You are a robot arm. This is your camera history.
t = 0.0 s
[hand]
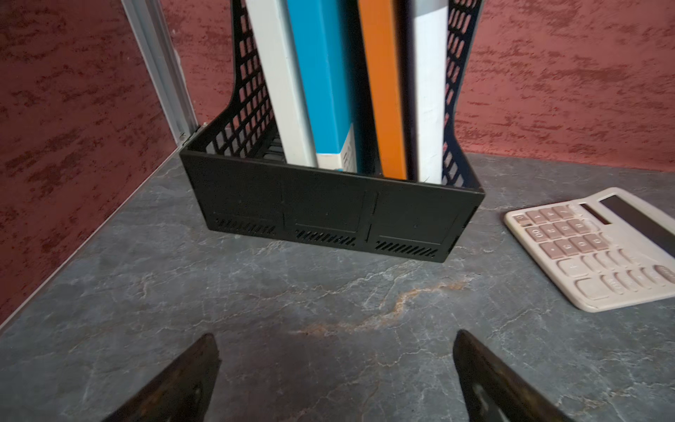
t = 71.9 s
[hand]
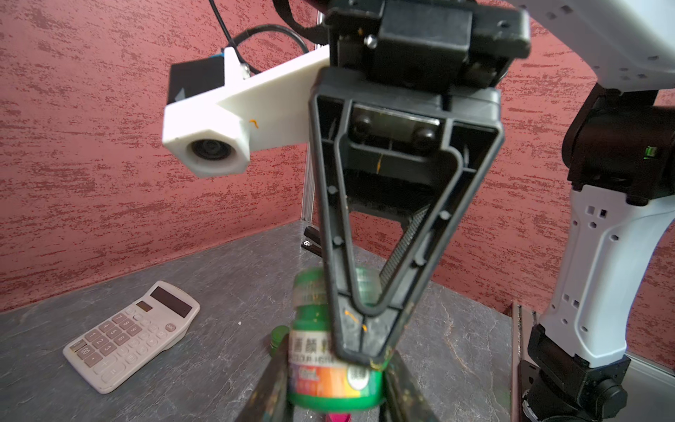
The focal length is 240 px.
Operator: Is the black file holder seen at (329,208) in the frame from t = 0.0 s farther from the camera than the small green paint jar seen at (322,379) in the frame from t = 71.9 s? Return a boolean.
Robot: True
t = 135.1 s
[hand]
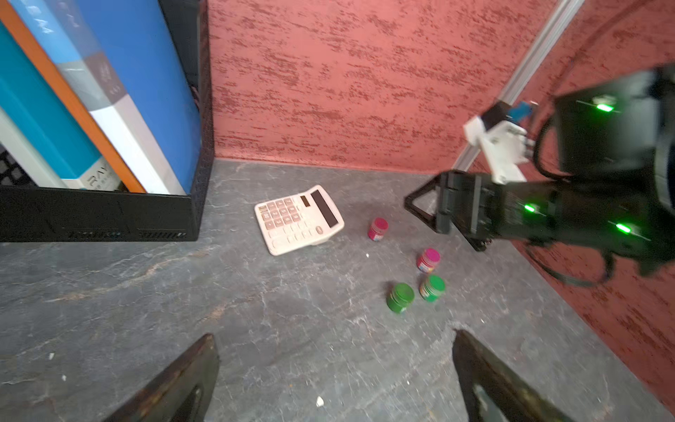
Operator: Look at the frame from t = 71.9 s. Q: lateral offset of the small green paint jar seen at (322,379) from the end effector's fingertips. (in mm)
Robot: 4 left
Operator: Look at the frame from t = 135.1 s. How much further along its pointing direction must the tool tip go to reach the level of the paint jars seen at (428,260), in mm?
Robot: 307
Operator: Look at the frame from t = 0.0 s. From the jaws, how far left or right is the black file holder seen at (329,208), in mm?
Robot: 5 left
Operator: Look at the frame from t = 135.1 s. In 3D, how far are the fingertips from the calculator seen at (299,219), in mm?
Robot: 365
